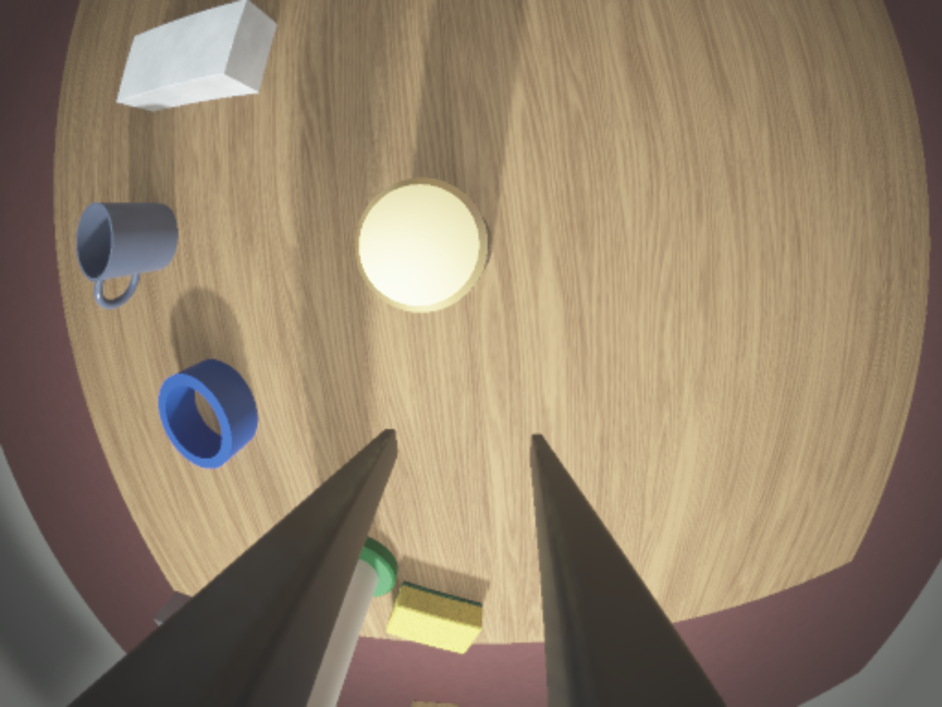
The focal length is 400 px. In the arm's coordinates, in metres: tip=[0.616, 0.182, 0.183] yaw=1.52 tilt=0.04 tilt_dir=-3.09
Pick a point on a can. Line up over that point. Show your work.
Can: at (422, 245)
Where the gripper would land: (485, 322)
Error right in the picture ≈ -0.025 m
Error up in the picture ≈ 0.061 m
Picture right, in the arm's axes = (cos(yaw), sin(yaw)) = (cos(1.52), sin(1.52)) = (0.051, 0.999)
Picture up, in the arm's axes = (-sin(yaw), cos(yaw)) = (-0.999, 0.051)
Move = error right * picture right + error up * picture up = -0.025 * (0.051, 0.999) + 0.061 * (-0.999, 0.051) = (-0.062, -0.022) m
New position = tip + move = (0.616, 0.182) + (-0.062, -0.022) = (0.554, 0.160) m
Distance to move = sqrt((-0.062)^2 + (-0.022)^2) = 0.066 m
Lined up before moving (within 0.02 m)? 0.066 >= 0.02, so no
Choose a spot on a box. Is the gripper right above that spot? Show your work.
Box: at (199, 57)
Where the gripper would land: (485, 322)
Error right in the picture ≈ -0.232 m
Error up in the picture ≈ 0.241 m
Picture right, in the arm's axes = (cos(yaw), sin(yaw)) = (cos(1.52), sin(1.52)) = (0.051, 0.999)
Picture up, in the arm's axes = (-sin(yaw), cos(yaw)) = (-0.999, 0.051)
Move = error right * picture right + error up * picture up = -0.232 * (0.051, 0.999) + 0.241 * (-0.999, 0.051) = (-0.253, -0.219) m
New position = tip + move = (0.616, 0.182) + (-0.253, -0.219) = (0.363, -0.037) m
Distance to move = sqrt((-0.253)^2 + (-0.219)^2) = 0.335 m
Lined up (within 0.02 m)? 0.335 >= 0.02, so no
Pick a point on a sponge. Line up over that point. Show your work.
Sponge: at (435, 617)
Where the gripper would land: (485, 322)
Error right in the picture ≈ -0.048 m
Error up in the picture ≈ -0.309 m
Picture right, in the arm's axes = (cos(yaw), sin(yaw)) = (cos(1.52), sin(1.52)) = (0.051, 0.999)
Picture up, in the arm's axes = (-sin(yaw), cos(yaw)) = (-0.999, 0.051)
Move = error right * picture right + error up * picture up = -0.048 * (0.051, 0.999) + (-0.309) * (-0.999, 0.051) = (0.306, -0.064) m
New position = tip + move = (0.616, 0.182) + (0.306, -0.064) = (0.922, 0.118) m
Distance to move = sqrt(0.306^2 + (-0.064)^2) = 0.313 m
Lined up before moving (within 0.02 m)? 0.313 >= 0.02, so no
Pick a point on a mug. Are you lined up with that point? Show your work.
Mug: at (131, 245)
Where the gripper would land: (485, 322)
Error right in the picture ≈ -0.304 m
Error up in the picture ≈ 0.085 m
Picture right, in the arm's axes = (cos(yaw), sin(yaw)) = (cos(1.52), sin(1.52)) = (0.051, 0.999)
Picture up, in the arm's axes = (-sin(yaw), cos(yaw)) = (-0.999, 0.051)
Move = error right * picture right + error up * picture up = -0.304 * (0.051, 0.999) + 0.085 * (-0.999, 0.051) = (-0.100, -0.299) m
New position = tip + move = (0.616, 0.182) + (-0.100, -0.299) = (0.516, -0.117) m
Distance to move = sqrt((-0.100)^2 + (-0.299)^2) = 0.315 m
Lined up (within 0.02 m)? 0.315 >= 0.02, so no
